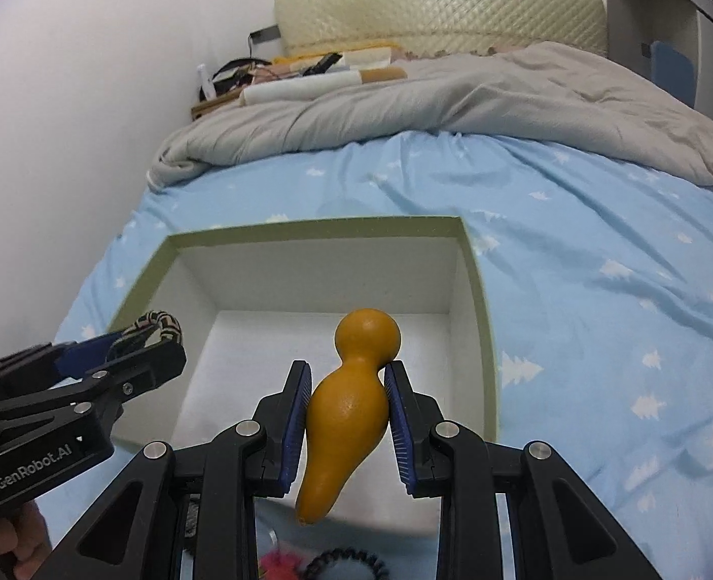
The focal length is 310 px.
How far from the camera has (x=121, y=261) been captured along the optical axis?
42.8 cm

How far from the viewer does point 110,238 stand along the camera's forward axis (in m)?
0.877

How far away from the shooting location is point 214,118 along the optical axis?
0.574 m

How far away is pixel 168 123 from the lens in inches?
42.34

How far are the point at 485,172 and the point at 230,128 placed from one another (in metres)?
0.496

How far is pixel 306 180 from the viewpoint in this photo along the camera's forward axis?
1.517 feet

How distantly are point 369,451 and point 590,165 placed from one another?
0.560 meters

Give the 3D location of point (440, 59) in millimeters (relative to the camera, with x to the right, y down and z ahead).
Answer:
(310, -824, 865)

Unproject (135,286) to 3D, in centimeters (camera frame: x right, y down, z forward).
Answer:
(-17.0, -0.3, 19.8)

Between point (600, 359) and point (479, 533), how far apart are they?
0.252 meters

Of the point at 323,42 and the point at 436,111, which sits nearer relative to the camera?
the point at 436,111

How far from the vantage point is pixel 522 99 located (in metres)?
0.419

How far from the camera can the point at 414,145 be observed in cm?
47.8

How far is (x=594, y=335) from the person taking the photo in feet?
0.727

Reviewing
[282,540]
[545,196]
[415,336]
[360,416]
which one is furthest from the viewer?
[545,196]

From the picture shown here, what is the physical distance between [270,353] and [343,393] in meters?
0.184

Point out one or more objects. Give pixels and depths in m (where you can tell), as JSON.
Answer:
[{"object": "black coil hair tie", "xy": [348, 573]}, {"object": "box", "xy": [317, 228], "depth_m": 0.210}, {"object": "orange gourd-shaped ornament", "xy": [348, 408], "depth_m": 0.095}, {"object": "bangle", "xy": [157, 324]}]

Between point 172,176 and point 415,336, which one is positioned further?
point 172,176
